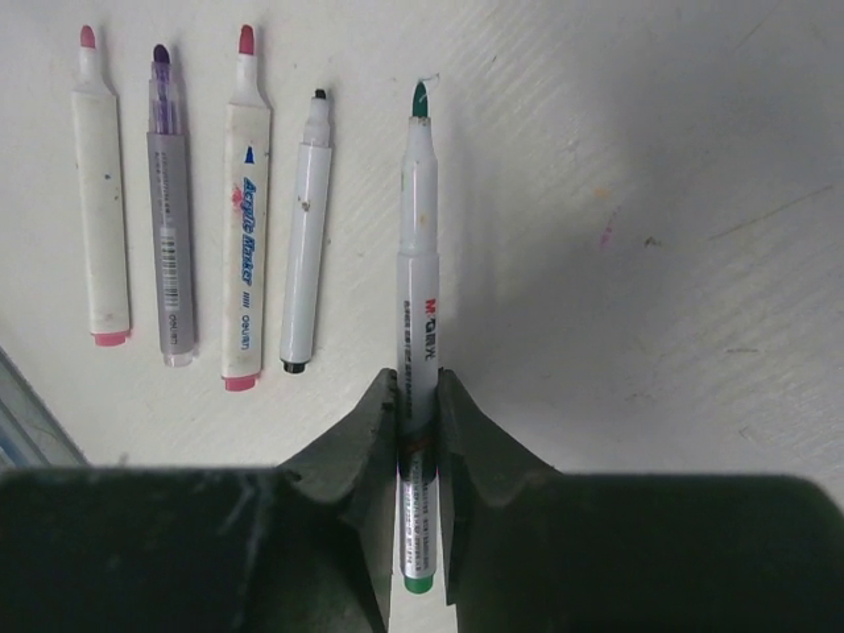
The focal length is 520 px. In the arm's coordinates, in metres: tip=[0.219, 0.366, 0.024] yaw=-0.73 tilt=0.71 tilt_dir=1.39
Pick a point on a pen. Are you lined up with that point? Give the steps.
Pen: at (165, 139)
Where the gripper would land if lowered straight down: (425, 375)
Error right in the image ≈ -0.085 m
Error up in the image ≈ 0.068 m
Image right, in the arm's axes = (cos(yaw), sin(yaw)) = (cos(-0.73), sin(-0.73)) = (0.745, -0.667)
Image up, in the arm's axes = (-sin(yaw), cos(yaw)) = (0.667, 0.745)
Move = error right × image right + error up × image up = -0.085 × (0.745, -0.667) + 0.068 × (0.667, 0.745) = (-0.018, 0.107) m
Goal = tip + move = (0.219, 0.366) + (-0.018, 0.107) = (0.201, 0.473) m
Distance to move = √((-0.018)² + 0.107²) = 0.109 m
Lined up (within 0.02 m)? 0.109 ≥ 0.02, so no
